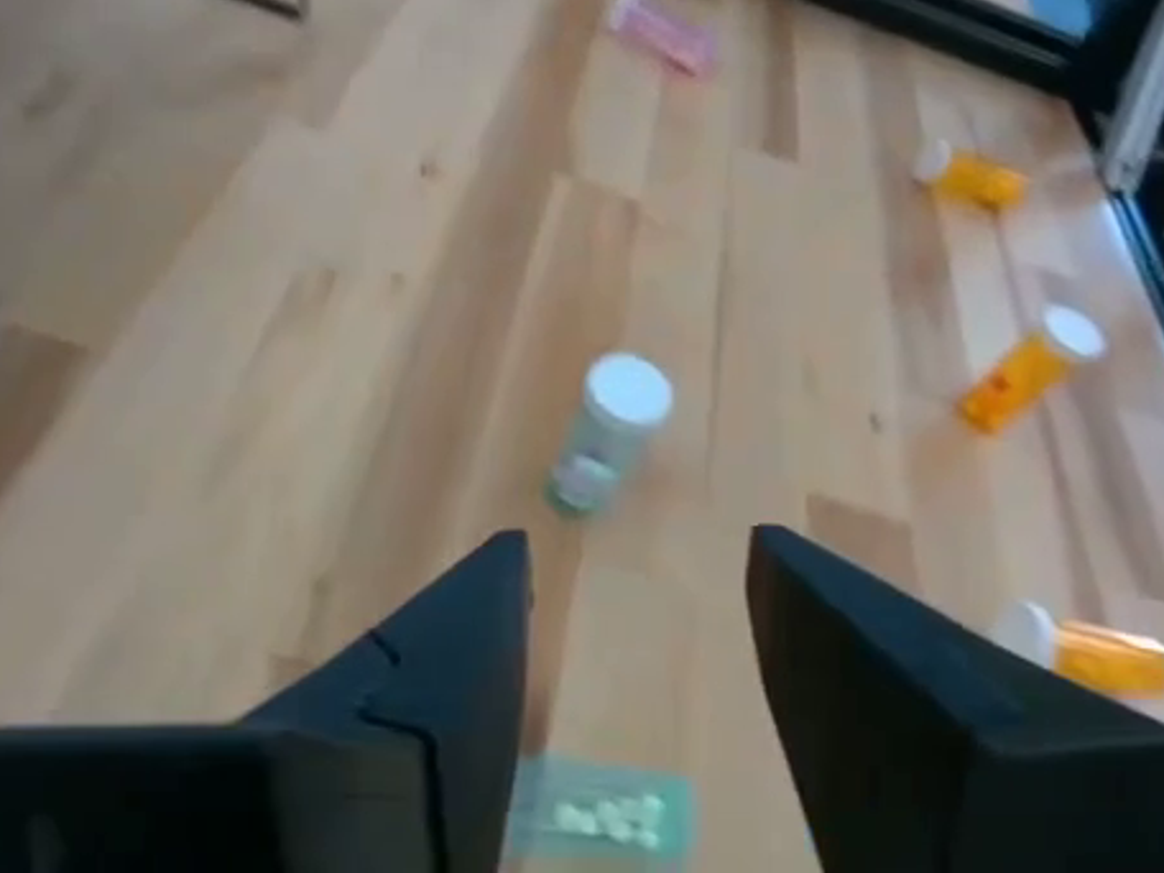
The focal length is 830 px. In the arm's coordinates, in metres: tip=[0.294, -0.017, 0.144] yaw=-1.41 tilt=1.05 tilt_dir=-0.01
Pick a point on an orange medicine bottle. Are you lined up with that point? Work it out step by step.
Orange medicine bottle: pixel (1060, 345)
Where the gripper would land, going straight down: (437, 829)
Gap right in the picture ≈ 0.226 m
Gap up in the picture ≈ 0.180 m
Picture right, in the arm's axes = (cos(yaw), sin(yaw)) = (cos(-1.41), sin(-1.41)) = (0.160, -0.987)
Picture up, in the arm's axes = (-sin(yaw), cos(yaw)) = (0.987, 0.160)
Move = gap right × picture right + gap up × picture up = 0.226 × (0.160, -0.987) + 0.180 × (0.987, 0.160) = (0.214, -0.194) m
New position = tip + move = (0.294, -0.017) + (0.214, -0.194) = (0.508, -0.211) m
Distance to move = √(0.214² + (-0.194)²) = 0.289 m
Lined up (within 0.02 m)? 0.289 ≥ 0.02, so no
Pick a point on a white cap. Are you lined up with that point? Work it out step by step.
White cap: pixel (624, 386)
Where the gripper would land, going straight down: (437, 829)
Gap right in the picture ≈ 0.035 m
Gap up in the picture ≈ 0.113 m
Picture right, in the arm's axes = (cos(yaw), sin(yaw)) = (cos(-1.41), sin(-1.41)) = (0.160, -0.987)
Picture up, in the arm's axes = (-sin(yaw), cos(yaw)) = (0.987, 0.160)
Move = gap right × picture right + gap up × picture up = 0.035 × (0.160, -0.987) + 0.113 × (0.987, 0.160) = (0.117, -0.016) m
New position = tip + move = (0.294, -0.017) + (0.117, -0.016) = (0.411, -0.033) m
Distance to move = √(0.117² + (-0.016)²) = 0.118 m
Lined up (within 0.02 m)? 0.118 ≥ 0.02, so no
